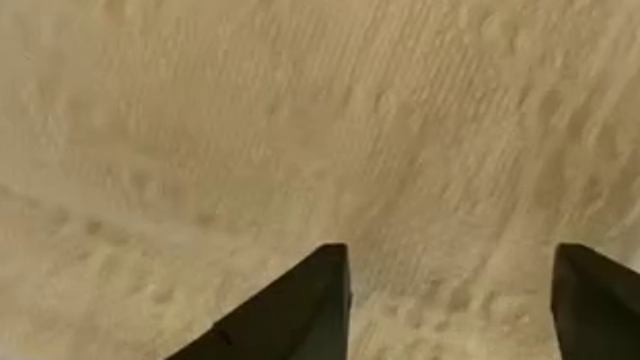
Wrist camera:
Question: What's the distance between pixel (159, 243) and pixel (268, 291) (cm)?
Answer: Roughly 5.7 centimeters.

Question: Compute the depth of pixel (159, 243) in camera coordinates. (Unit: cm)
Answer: Roughly 13.7 centimeters.

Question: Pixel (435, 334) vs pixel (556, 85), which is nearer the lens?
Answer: Pixel (556, 85).

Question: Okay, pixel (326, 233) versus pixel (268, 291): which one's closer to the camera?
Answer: Pixel (268, 291).

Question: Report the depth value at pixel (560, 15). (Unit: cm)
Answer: Roughly 11.8 centimeters.

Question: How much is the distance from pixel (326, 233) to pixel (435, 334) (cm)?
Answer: Roughly 3.5 centimeters.

